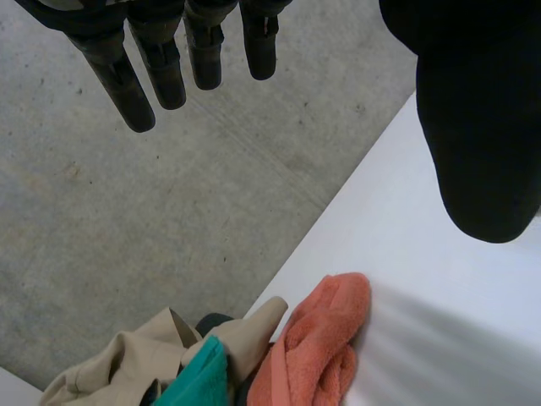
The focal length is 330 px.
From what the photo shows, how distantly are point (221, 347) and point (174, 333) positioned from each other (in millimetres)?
193

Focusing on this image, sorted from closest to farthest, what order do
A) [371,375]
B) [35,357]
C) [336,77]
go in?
[371,375]
[35,357]
[336,77]

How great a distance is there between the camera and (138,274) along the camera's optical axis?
0.603 m

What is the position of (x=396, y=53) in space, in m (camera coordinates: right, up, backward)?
(0.276, 0.337, -0.730)

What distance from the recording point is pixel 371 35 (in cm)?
71.5

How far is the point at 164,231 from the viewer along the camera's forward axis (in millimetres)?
614

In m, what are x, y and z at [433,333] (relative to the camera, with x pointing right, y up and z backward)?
(0.128, -0.101, -0.261)

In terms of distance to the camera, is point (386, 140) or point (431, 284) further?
point (386, 140)

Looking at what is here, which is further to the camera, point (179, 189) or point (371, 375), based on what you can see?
point (179, 189)

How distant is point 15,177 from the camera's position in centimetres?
55.6

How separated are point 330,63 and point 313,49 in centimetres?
4.6

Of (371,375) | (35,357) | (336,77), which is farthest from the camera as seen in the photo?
(336,77)

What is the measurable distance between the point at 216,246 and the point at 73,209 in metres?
0.260

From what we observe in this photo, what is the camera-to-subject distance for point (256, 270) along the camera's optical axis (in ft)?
2.149

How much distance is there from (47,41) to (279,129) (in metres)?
0.434

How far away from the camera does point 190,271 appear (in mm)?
625

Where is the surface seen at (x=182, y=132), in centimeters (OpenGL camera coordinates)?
(-16.7, 13.8, -62.1)

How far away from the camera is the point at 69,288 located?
576mm

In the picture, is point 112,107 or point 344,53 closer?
point 112,107

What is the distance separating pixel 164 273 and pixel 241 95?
1.218 feet

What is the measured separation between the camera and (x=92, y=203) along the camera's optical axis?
0.584 metres

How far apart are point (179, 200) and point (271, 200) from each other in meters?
0.177

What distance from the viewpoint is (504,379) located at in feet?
0.655
